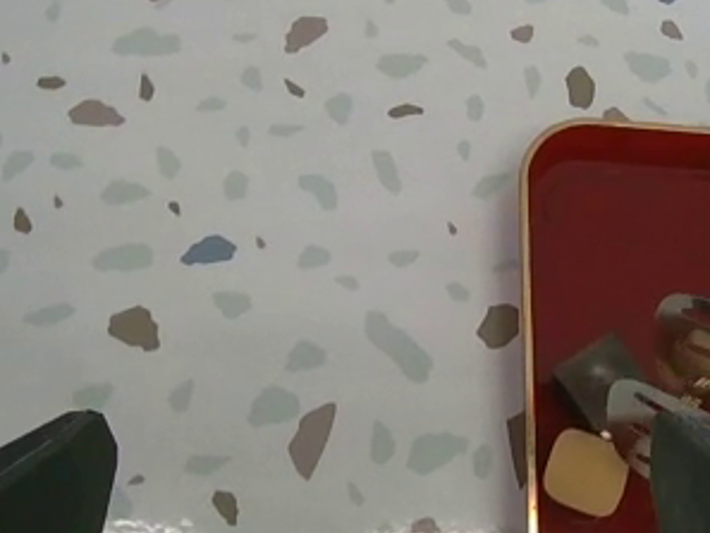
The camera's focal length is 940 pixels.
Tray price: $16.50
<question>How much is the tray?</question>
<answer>$16.50</answer>
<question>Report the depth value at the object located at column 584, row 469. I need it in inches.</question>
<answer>12.5</answer>
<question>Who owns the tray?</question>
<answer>Can't tell from the photo.</answer>
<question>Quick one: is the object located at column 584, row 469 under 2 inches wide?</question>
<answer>Yes.</answer>
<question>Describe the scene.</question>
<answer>A red tray with a gold-coloured rim sits on a pale, speckled surface. Inside it are a few small items, including a cream rounded square piece, a dark square piece and what look like hair clips. Dark gripper fingers show at the lower edges.</answer>
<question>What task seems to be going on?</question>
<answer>Possibly picking up or placing small items</answer>
